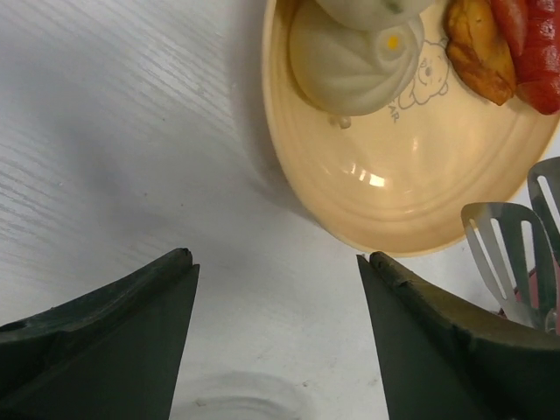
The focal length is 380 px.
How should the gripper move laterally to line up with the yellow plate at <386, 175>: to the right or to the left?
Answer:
right
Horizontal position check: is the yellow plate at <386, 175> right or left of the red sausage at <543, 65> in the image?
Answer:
left
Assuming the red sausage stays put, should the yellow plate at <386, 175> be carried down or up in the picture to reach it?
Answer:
up
